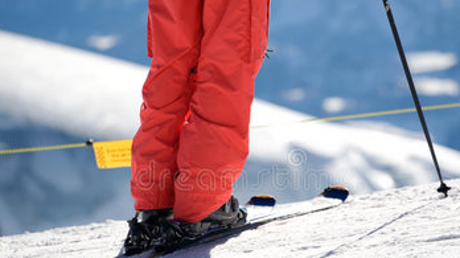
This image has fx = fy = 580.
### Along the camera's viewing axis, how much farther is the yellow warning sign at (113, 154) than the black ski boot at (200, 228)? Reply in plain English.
5.3 feet more distance.

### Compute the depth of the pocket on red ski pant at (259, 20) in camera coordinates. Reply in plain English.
5.8 feet or so.

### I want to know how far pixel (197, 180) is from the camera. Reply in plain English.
Depth: 5.7 feet.

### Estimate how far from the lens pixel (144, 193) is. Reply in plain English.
The depth is 5.9 feet.

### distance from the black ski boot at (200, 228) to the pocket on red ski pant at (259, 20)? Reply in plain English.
2.2 feet

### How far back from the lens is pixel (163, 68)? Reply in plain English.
I'd say 5.9 feet.

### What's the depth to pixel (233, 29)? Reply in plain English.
Estimated at 5.7 feet.

